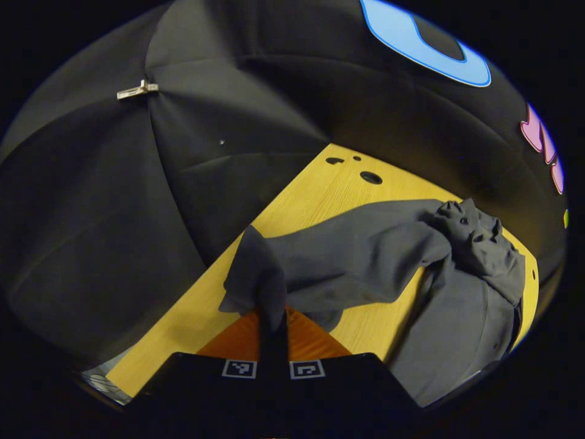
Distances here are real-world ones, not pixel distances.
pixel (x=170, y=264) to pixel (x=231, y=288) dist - 41.2 cm.
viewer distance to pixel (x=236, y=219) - 55.3 cm.
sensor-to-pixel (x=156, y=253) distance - 42.6 cm.
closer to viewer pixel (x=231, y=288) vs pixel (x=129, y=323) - Pixel (x=231, y=288).
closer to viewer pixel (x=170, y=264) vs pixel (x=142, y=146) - Pixel (x=142, y=146).
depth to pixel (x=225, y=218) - 53.8 cm.
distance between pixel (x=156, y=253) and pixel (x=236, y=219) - 25.8 cm.
